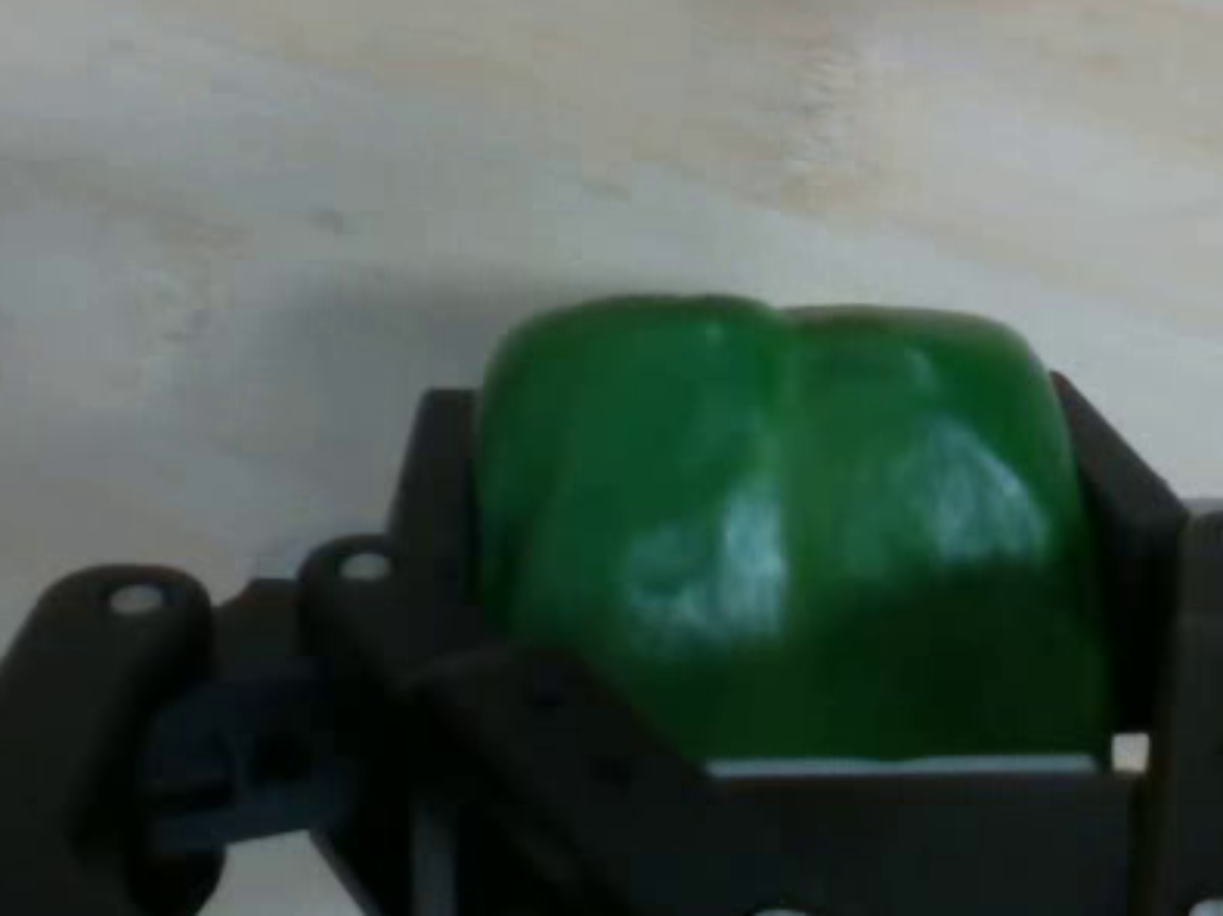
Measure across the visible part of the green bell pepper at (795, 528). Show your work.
Real size ≈ 5.1 cm
Edge pixels: (482, 534), (1085, 523)
Apparent size = sqrt((1085 - 482)^2 + (534 - 523)^2) = 603 px
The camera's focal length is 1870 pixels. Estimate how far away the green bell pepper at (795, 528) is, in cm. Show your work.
Depth = focal length * real size / apparent size = 1870 * 5.1 / 603 = 15.8 cm
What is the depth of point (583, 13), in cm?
25.2
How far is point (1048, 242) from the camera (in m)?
0.250
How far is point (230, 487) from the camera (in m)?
0.253
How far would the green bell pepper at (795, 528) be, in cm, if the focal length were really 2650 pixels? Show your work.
Depth = focal length * real size / apparent size = 2650 * 5.1 / 603 = 22.4 cm
